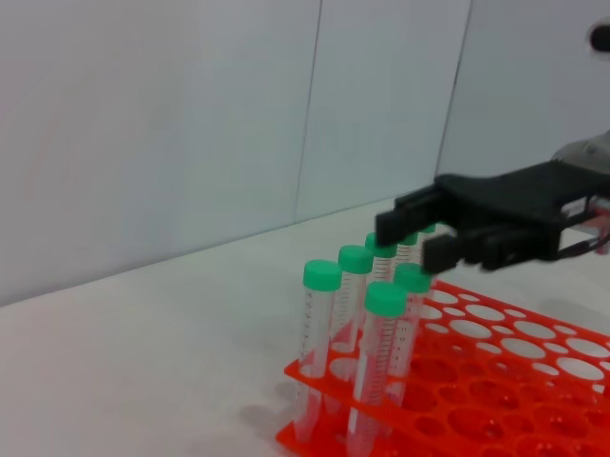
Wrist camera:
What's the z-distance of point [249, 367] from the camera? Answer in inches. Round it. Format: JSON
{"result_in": 17}

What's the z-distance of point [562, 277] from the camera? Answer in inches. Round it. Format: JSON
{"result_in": 28}

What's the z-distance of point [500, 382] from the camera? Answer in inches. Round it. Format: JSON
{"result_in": 15}

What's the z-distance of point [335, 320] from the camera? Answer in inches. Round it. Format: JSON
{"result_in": 14}

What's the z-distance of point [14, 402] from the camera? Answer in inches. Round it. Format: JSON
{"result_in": 14}

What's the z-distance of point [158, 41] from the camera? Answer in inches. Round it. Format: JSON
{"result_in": 19}

